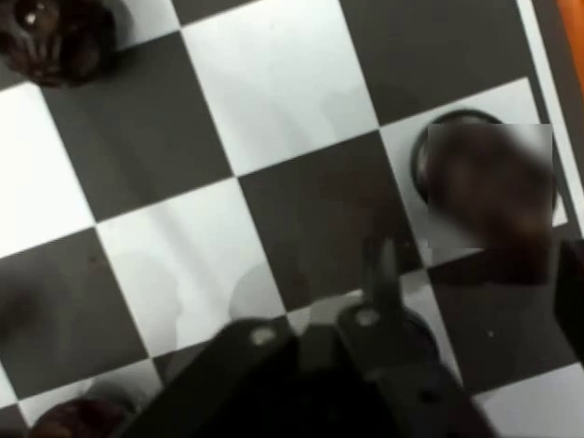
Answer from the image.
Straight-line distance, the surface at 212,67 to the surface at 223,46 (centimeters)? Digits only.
0.6

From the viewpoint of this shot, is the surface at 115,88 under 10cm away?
no

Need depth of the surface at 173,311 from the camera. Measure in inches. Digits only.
7.5

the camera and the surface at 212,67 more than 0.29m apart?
no

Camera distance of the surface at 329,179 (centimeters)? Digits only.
17.8

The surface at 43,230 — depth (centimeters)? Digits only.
18.8

